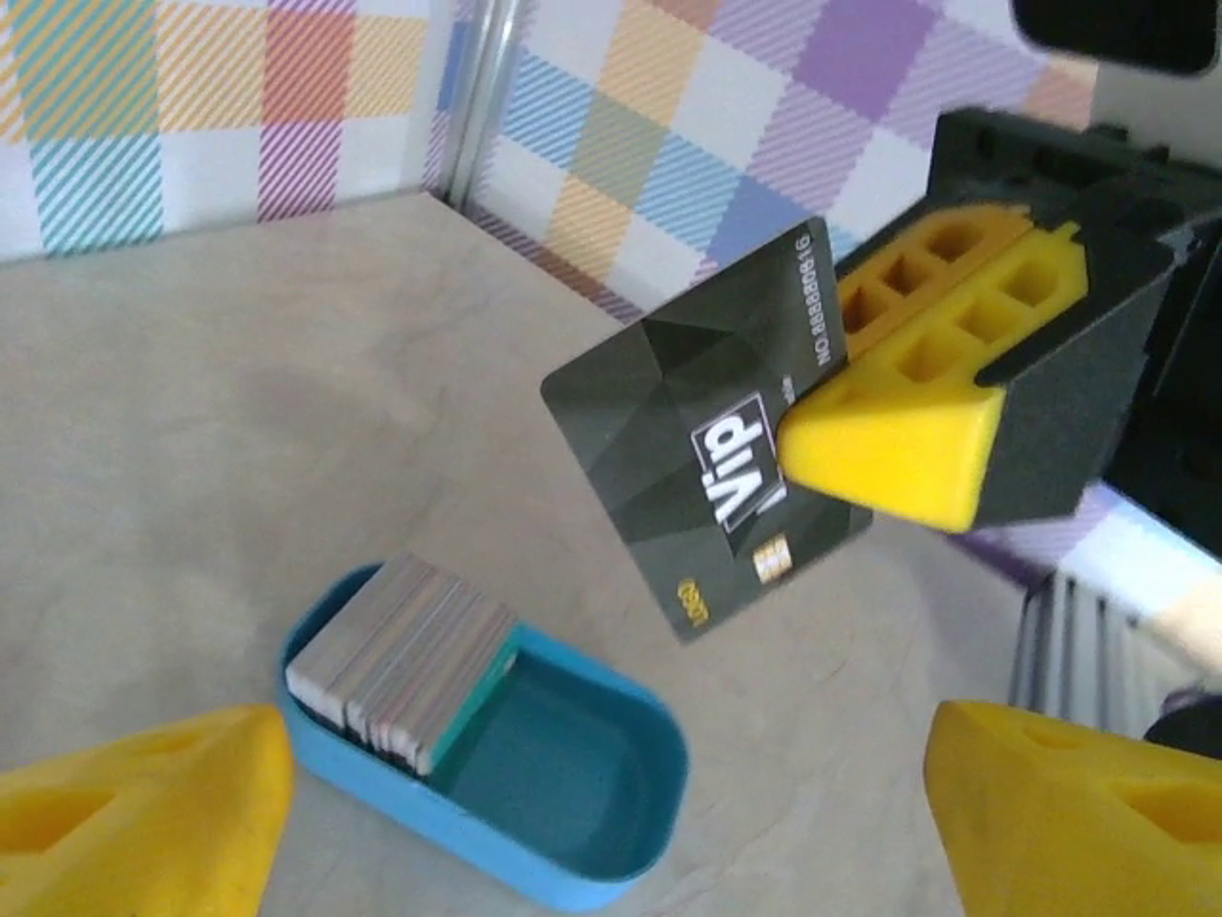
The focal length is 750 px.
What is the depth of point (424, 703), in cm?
31.0
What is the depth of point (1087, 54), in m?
0.139
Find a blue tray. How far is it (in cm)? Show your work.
Position in the image: (558, 791)
Endpoints: (424, 835), (541, 633)
Apparent size = √((541 − 424)² + (835 − 633)²) = 233 px
Physical size ≈ 10.6 cm
Depth = focal length × physical size / apparent size = 750 × 10.6 / 233 = 34.1 cm
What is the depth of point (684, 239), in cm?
76.2
